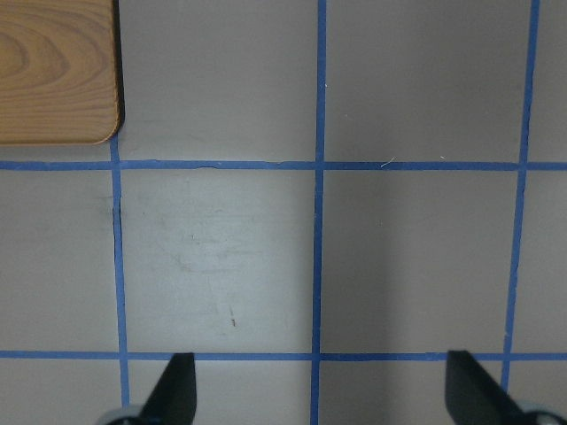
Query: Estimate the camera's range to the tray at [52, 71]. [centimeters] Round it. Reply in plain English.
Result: The estimated depth of the tray at [52, 71] from the camera is 47 centimetres.
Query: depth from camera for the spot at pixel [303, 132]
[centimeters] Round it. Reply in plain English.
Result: In this image, the depth of the spot at pixel [303, 132] is roughly 48 centimetres.
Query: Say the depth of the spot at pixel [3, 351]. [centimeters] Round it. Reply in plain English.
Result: From where the picture was taken, the spot at pixel [3, 351] is about 51 centimetres away.
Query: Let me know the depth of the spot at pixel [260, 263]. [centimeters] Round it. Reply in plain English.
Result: The depth at the spot at pixel [260, 263] is 50 centimetres.
